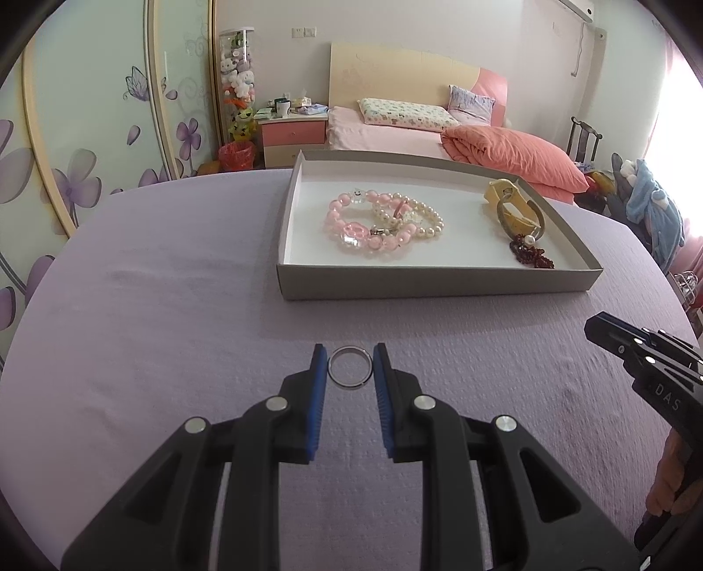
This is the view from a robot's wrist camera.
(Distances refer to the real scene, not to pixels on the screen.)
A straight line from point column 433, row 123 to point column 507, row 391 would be 1782 millimeters long.
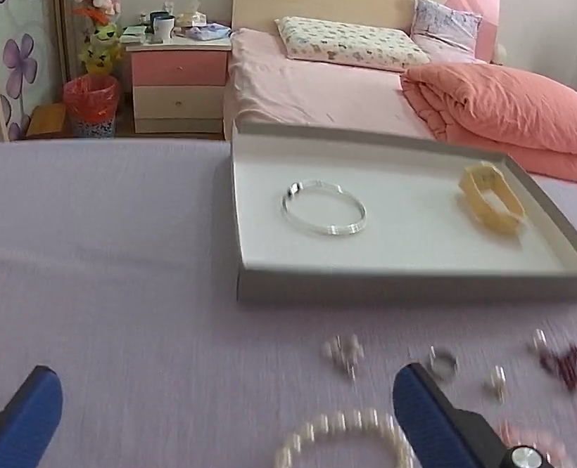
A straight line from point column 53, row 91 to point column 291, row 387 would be 2130 millimeters long.
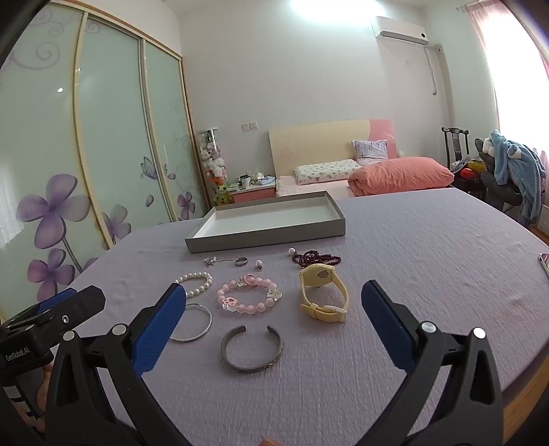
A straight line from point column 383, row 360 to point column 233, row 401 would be 148 millimeters long.
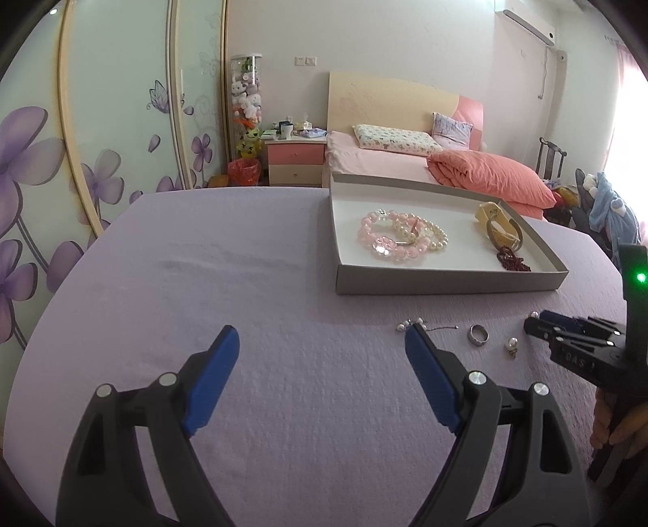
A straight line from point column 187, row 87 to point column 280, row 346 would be 1652 millimeters long.
